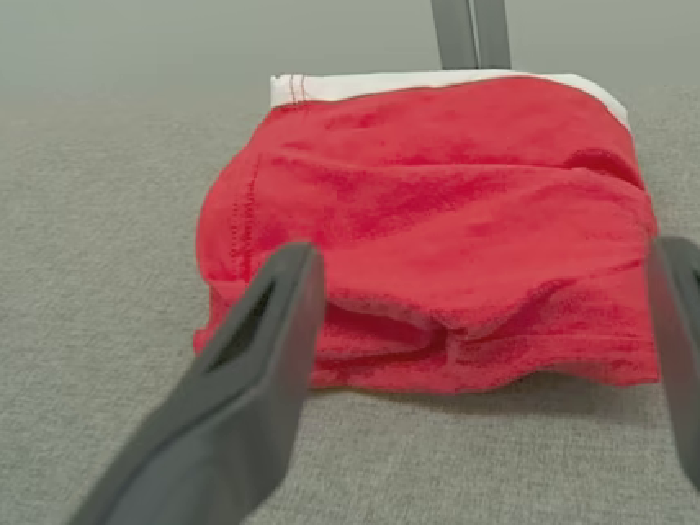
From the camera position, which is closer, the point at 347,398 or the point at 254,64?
the point at 347,398

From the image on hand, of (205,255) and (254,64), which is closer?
(205,255)

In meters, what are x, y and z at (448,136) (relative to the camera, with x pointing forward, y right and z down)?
(0.318, 0.040, -0.050)

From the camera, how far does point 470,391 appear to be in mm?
246

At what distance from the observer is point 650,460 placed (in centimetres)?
22.7

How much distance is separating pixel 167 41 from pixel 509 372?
796mm

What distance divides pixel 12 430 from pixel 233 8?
670 millimetres

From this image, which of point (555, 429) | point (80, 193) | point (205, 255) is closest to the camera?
point (555, 429)

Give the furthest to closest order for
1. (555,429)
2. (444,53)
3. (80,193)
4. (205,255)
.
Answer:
(444,53), (80,193), (205,255), (555,429)

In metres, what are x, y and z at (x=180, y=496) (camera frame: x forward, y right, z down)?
(0.075, -0.015, 0.021)

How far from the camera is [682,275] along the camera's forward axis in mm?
96

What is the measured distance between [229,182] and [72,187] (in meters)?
0.18

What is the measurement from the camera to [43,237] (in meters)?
0.41

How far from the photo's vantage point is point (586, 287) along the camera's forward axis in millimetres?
231

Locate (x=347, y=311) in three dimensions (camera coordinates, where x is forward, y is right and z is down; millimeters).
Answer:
(264, 0, 16)

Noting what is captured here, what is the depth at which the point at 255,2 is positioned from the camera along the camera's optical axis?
0.87 metres

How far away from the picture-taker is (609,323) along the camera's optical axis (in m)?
0.23

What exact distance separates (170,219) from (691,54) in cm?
57.2

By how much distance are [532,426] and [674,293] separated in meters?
0.16

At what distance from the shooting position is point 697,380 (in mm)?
84

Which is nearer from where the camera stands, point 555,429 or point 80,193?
point 555,429

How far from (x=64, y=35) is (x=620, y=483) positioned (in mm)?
917

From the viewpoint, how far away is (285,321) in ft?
0.31
